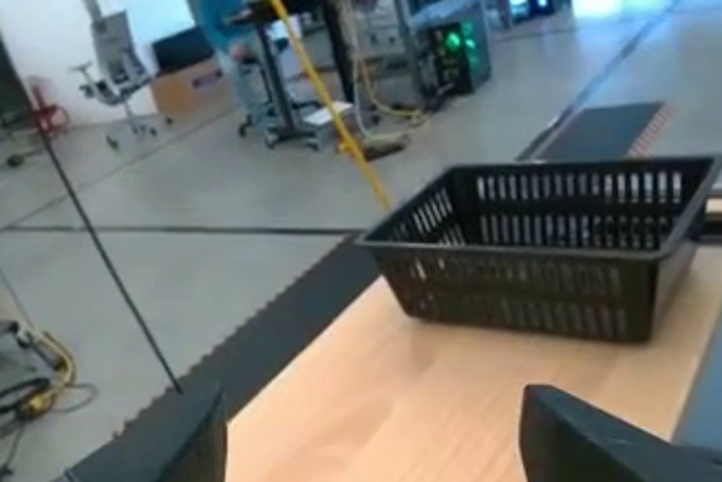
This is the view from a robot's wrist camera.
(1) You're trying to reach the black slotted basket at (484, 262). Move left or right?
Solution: Right
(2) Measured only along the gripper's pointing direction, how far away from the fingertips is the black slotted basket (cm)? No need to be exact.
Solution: 23 cm
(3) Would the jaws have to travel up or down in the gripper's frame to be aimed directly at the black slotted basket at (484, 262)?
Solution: Down
